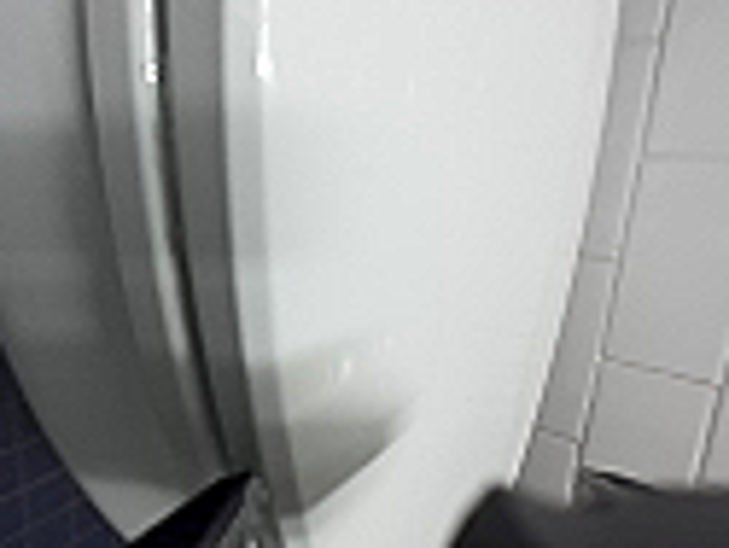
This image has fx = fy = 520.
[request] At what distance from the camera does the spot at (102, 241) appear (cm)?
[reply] approx. 11.9 cm
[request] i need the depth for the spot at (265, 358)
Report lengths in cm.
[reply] approx. 11.6 cm
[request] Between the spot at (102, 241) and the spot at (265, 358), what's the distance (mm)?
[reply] approx. 48 mm
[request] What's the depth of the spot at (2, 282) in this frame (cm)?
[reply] approx. 13.3 cm
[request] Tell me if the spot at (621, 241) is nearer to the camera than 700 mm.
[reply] yes
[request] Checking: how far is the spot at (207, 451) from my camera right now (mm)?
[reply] approx. 128 mm
